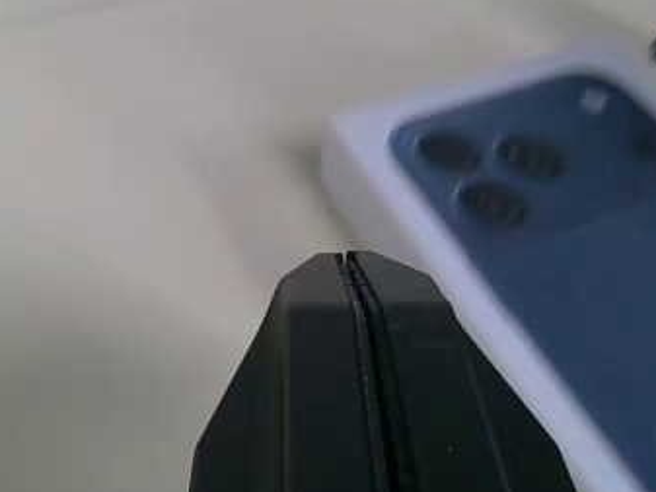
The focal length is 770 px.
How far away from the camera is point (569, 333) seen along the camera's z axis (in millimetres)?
147

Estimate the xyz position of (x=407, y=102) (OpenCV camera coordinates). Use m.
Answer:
(0.020, -0.038, 0.199)

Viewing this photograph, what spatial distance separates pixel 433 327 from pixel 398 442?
0.015m

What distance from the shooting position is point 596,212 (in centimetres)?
17.2

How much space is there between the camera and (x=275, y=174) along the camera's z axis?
0.201m

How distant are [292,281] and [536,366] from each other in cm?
7.3

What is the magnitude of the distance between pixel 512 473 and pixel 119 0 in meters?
0.216

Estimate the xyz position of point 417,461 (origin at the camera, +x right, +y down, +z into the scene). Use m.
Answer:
(0.007, 0.017, 0.062)

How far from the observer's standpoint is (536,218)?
0.165 metres

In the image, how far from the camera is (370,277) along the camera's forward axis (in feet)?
0.275

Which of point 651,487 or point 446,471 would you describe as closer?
point 446,471

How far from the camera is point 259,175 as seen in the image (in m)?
0.199

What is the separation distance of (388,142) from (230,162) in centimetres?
4.2

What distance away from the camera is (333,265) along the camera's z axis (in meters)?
0.088

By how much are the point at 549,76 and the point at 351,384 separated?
17.2 cm

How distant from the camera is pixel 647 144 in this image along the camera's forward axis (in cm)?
21.0

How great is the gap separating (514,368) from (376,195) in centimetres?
5.6

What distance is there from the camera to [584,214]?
0.170 m

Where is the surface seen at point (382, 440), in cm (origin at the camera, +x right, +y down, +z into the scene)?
(0.4, 1.6, 6.4)

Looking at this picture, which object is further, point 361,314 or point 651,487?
point 651,487

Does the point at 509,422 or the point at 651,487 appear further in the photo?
the point at 651,487
